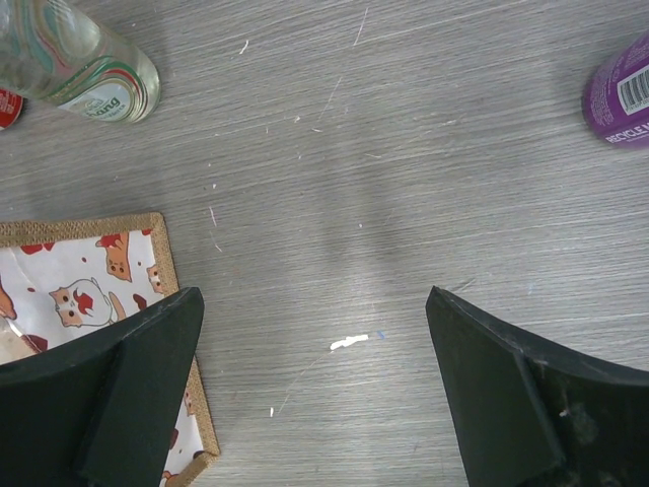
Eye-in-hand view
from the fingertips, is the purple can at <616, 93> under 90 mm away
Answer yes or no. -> No.
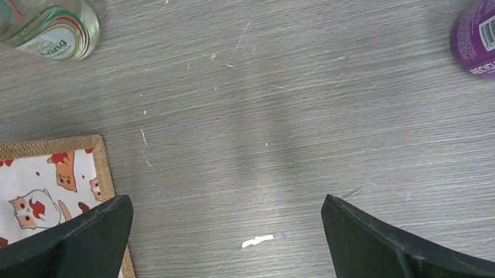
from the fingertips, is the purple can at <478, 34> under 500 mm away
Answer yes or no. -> Yes.
